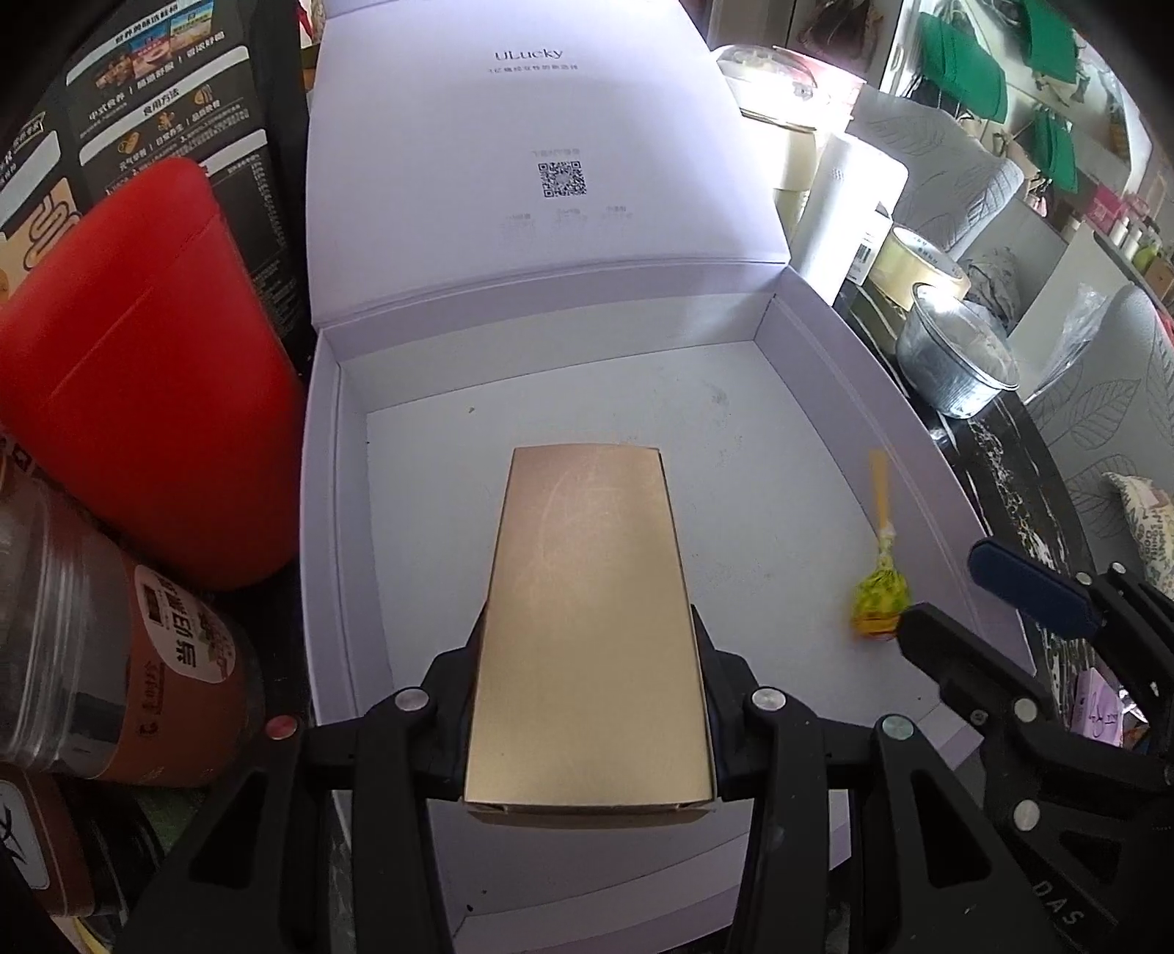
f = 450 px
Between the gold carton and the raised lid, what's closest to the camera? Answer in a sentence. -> When the gold carton and the raised lid are compared by distance to the camera, the closer is the gold carton.
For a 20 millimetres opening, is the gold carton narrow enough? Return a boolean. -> false
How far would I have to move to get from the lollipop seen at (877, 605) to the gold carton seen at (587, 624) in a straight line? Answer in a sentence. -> Taking depth into account, the lollipop and the gold carton are 117 millimetres apart.
